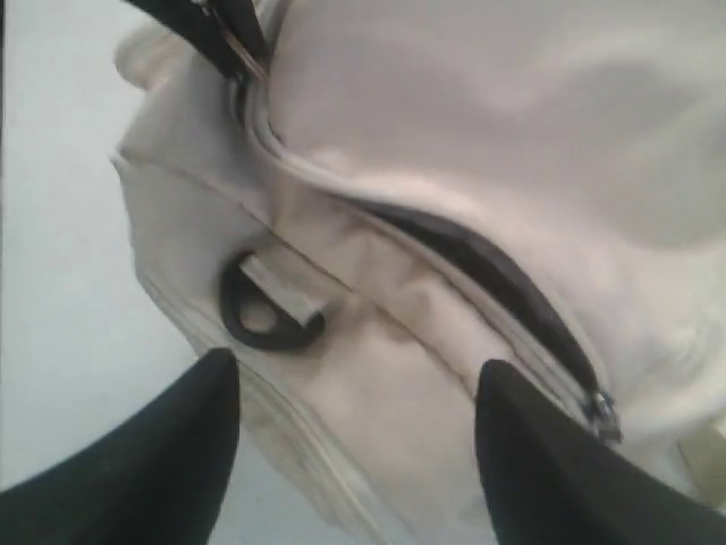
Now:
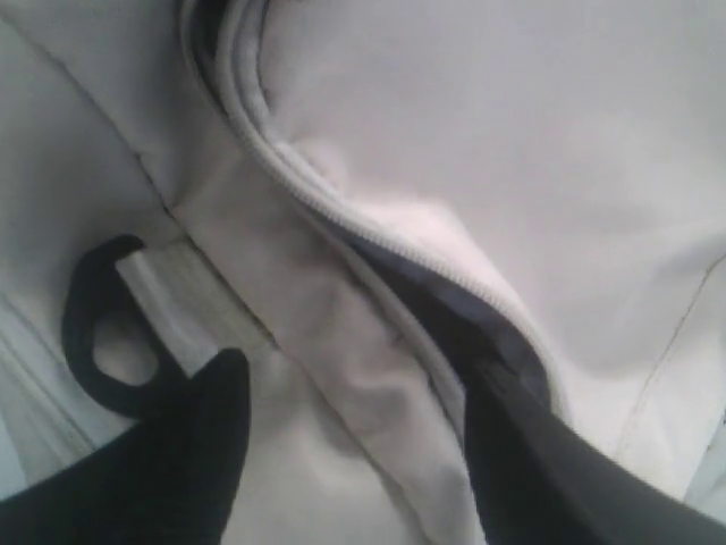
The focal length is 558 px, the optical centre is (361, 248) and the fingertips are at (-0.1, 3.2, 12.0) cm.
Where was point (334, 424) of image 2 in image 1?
[392, 326]
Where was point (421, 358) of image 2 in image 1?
[435, 267]
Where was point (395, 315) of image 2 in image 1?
[406, 245]
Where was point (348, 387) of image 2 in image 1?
[391, 297]
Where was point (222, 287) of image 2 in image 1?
[309, 264]
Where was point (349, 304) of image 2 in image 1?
[380, 249]
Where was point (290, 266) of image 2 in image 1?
[341, 237]
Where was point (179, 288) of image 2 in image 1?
[280, 270]
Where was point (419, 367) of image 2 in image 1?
[435, 273]
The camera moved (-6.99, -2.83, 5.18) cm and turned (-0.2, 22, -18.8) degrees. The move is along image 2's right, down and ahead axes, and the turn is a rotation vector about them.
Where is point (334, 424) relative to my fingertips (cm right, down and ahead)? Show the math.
Same point in image 1: (392, 326)
Lens distortion: small
With the camera's turn undone = (392, 326) rotated by (0.2, -22, 18.8) degrees = (146, 298)
Shift in x = 146 − 334 = -188 px
Pixels from centre = 146 − 361 = -215 px
Depth = (focal length × move right − pixels from centre × move ahead) / shift = (558 × (-6.99) − (-215) × 5.18) / (-188) = (-3900.42 − (-1113.7)) / (-188) = -2786.72 / (-188) = 14.8 cm
Right of the camera = (x − centre x) × depth / focal length = (334 − 361) × 14.8 / 558 = -0.7 cm
Down from the camera = (y − centre y) × depth / focal length = (424 − 248) × 14.8 / 558 = 4.7 cm
Offset = (right, down, depth) − fingertips = (-0.7, 4.7, 14.8) − (-0.1, 3.2, 12.0) = (-0.6, 1.5, 2.8) cm
Would the fingertips close on that exact spot? no
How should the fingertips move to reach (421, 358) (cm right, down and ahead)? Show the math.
Same point in image 1: (435, 267)
Lens distortion: small
With the camera's turn undone = (435, 267) rotated by (0.2, -22, 18.8) degrees = (211, 253)
Shift in x = 211 − 421 = -210 px
Pixels from centre = 211 − 361 = -150 px
Depth = (focal length × move right − pixels from centre × move ahead) / shift = (558 × (-6.99) − (-150) × 5.18) / (-210) = (-3900.42 − (-777)) / (-210) = -3123.42 / (-210) = 14.9 cm
Right of the camera = (x − centre x) × depth / focal length = (421 − 361) × 14.9 / 558 = 1.6 cm
Down from the camera = (y − centre y) × depth / focal length = (358 − 248) × 14.9 / 558 = 2.9 cm
Offset = (right, down, depth) − fingertips = (1.6, 2.9, 14.9) − (-0.1, 3.2, 12.0) = (1.7, -0.3, 2.9) cm
Would the fingertips close on that exact spot? no
